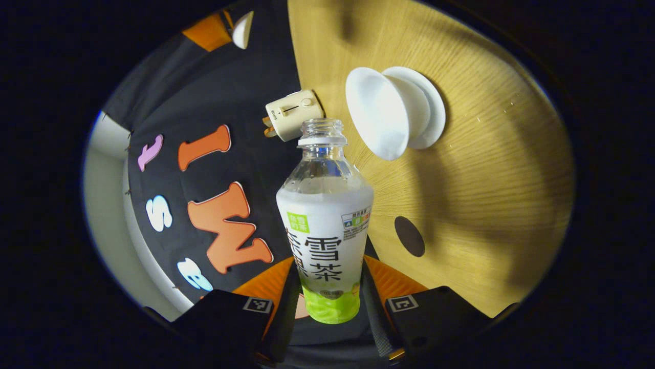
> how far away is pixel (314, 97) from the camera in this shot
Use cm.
~39.7 centimetres.
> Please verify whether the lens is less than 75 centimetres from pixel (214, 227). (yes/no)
Yes.
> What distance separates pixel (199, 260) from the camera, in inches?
~20.0 inches.
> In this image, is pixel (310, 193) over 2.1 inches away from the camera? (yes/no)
Yes.
